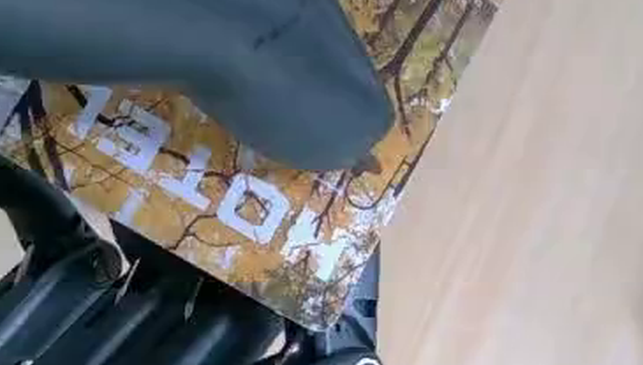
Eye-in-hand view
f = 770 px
| depth reading for pixel <397, 311> | 30.9 centimetres |
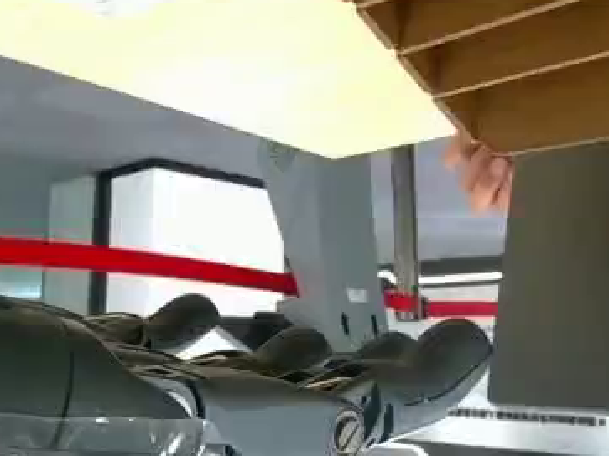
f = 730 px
| depth reading for pixel <338, 71> | 58.2 centimetres |
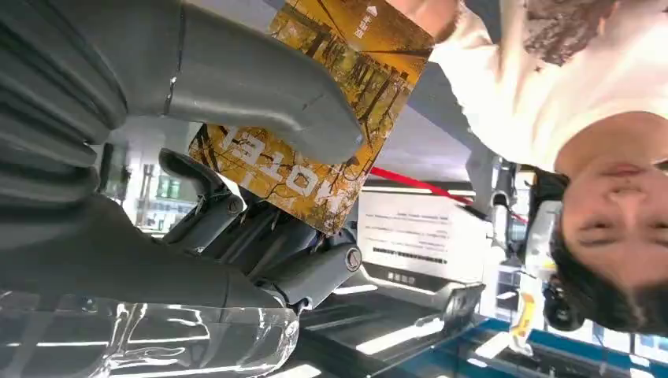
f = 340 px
| depth reading for pixel <403, 276> | 796.6 centimetres |
